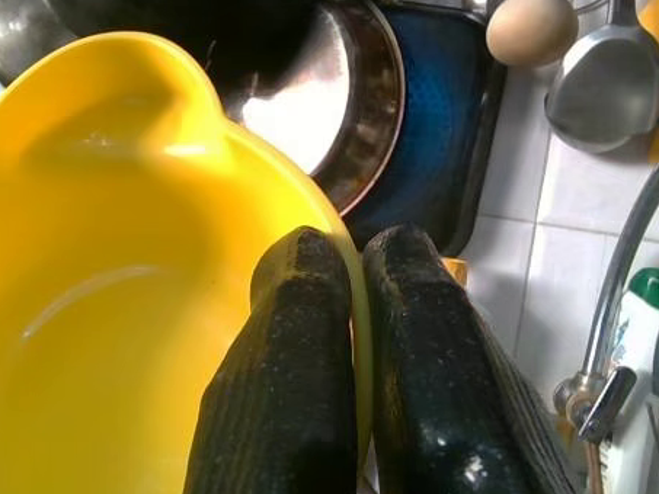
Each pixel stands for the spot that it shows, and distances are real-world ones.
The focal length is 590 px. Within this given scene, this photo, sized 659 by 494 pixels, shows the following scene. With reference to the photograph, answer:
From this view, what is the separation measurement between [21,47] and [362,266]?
24.01 inches

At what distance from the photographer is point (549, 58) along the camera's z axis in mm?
533

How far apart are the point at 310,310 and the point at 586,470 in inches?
22.48

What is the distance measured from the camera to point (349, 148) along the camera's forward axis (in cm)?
54.0

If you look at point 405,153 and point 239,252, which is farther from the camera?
point 405,153

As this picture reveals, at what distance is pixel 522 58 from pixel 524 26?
0.100ft

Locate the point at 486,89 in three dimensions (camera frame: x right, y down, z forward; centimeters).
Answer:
(14.8, -15.0, 55.6)

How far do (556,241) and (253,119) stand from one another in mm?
324

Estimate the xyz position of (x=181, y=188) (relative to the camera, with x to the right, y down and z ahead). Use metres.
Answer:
(-0.038, -0.015, 0.149)

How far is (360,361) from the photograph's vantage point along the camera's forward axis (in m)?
0.08

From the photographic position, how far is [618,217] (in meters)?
0.58

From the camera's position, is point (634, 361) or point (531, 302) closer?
point (634, 361)

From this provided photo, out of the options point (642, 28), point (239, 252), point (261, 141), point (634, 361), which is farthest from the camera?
point (634, 361)

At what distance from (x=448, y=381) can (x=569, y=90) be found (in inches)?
20.49

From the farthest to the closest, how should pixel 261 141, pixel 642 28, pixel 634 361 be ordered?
pixel 634 361
pixel 642 28
pixel 261 141

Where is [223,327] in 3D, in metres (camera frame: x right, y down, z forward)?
(-0.027, 0.020, 0.149)

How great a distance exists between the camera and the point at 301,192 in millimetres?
110

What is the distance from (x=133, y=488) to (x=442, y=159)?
0.47 meters

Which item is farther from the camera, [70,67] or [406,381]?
[70,67]

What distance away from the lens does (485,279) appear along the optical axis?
0.61 m

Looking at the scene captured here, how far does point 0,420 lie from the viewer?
0.479 ft

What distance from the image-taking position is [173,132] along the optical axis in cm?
14.5

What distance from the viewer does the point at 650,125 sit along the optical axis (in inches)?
20.52
